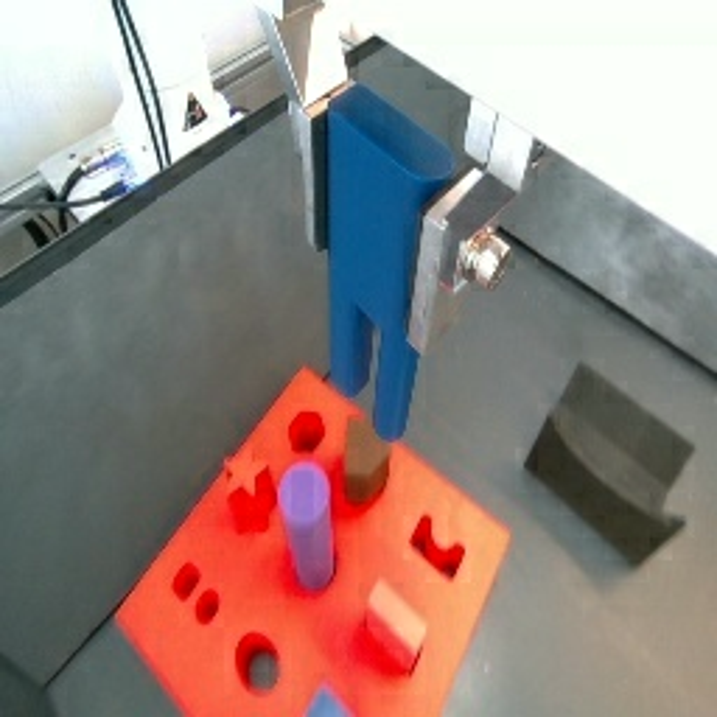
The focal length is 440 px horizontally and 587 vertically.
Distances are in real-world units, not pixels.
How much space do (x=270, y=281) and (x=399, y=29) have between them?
1.266 feet

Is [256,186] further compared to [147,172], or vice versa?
[147,172]

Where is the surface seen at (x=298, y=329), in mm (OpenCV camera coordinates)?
(-57, -26, 480)

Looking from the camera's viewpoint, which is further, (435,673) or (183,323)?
(183,323)

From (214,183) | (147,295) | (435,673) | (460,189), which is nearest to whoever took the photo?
(460,189)

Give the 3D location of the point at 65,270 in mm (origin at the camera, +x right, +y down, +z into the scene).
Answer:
(-237, -57, 362)

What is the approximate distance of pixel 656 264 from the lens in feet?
1.730

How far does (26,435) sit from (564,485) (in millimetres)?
476

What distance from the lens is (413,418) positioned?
1.580 ft

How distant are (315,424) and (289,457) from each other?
0.043m

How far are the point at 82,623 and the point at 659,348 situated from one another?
0.649m

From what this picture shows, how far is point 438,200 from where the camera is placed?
11.0cm

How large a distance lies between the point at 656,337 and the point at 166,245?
0.565 m

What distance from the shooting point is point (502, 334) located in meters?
0.538

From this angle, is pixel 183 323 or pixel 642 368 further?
pixel 642 368

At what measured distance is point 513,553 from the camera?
1.353ft

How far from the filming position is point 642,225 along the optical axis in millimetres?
535

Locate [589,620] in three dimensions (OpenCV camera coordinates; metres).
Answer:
(0.211, 0.172, 0.384)

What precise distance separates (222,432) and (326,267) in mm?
177

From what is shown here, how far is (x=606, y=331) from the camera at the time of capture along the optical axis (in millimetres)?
539

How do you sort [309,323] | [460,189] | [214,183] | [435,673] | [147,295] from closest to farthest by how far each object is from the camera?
[460,189] < [435,673] < [147,295] < [214,183] < [309,323]

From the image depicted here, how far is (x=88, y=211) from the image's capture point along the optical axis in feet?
1.993

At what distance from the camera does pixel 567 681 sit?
36.2 cm
